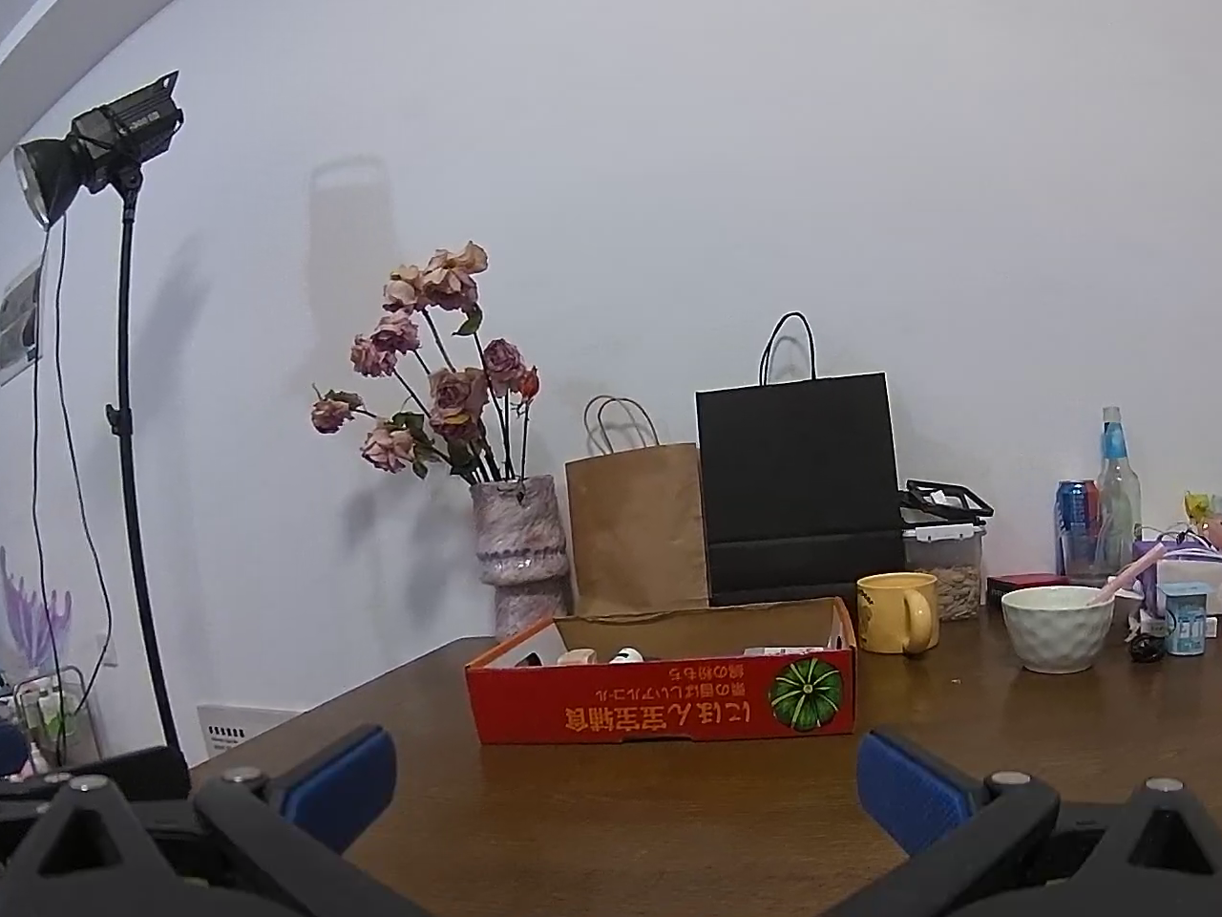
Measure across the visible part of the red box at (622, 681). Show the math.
True size ≈ 32.7 cm
Edge pixels: (469, 693), (854, 664)
Size in pixels = √((854 − 469)² + (693 − 664)²) = 386 px
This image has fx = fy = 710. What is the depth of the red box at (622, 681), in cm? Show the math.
Distance = focal length × true size ÷ size in pixels = 710 × 32.7 ÷ 386 = 60.1 cm
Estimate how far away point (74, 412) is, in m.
1.45
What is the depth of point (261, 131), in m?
1.18
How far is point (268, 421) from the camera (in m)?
1.25
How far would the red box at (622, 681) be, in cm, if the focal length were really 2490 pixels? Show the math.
Distance = focal length × true size ÷ size in pixels = 2490 × 32.7 ÷ 386 = 210.9 cm
